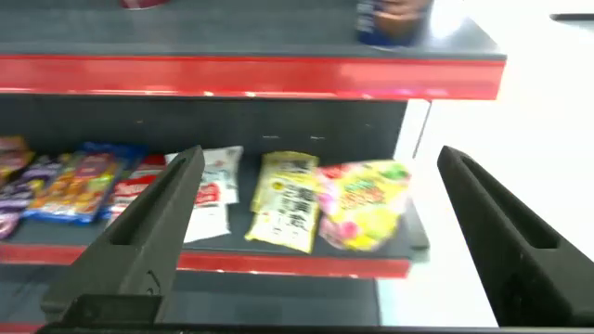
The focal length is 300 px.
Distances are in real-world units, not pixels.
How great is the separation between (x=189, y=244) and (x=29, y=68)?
40.7 centimetres

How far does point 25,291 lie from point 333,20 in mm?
1250

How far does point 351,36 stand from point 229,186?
46.9cm

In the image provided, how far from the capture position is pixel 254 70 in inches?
11.89

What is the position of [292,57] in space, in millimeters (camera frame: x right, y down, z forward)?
(-4, -106, 297)

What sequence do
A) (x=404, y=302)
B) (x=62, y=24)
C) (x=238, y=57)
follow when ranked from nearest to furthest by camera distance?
(x=238, y=57) < (x=62, y=24) < (x=404, y=302)

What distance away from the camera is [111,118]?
76.2 cm

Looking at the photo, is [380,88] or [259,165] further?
[259,165]

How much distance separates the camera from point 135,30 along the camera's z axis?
364 millimetres

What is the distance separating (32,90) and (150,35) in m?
0.135

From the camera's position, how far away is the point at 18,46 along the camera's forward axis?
12.50 inches

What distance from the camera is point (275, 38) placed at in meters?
0.330

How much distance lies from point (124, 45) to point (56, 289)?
32.7 centimetres

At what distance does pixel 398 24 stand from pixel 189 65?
20.5 cm

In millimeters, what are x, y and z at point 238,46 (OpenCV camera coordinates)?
(-59, -122, 312)

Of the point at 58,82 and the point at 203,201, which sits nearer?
the point at 58,82

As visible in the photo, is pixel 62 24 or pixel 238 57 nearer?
pixel 238 57

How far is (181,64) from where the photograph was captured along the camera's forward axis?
303mm

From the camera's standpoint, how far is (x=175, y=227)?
3.81 inches

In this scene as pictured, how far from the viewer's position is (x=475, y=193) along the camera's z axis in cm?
9.8

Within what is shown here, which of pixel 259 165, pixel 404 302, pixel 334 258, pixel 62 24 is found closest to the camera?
pixel 62 24

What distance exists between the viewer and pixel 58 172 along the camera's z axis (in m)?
0.744

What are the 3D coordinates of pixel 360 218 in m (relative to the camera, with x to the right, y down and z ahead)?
(0.120, 0.099, 0.575)
